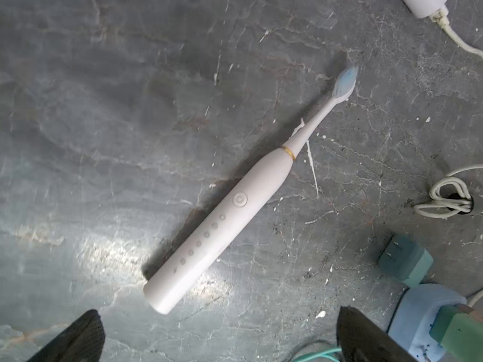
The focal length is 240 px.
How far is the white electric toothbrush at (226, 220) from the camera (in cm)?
16.1
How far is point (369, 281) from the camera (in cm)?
27.7
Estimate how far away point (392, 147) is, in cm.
23.5
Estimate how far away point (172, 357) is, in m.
0.205
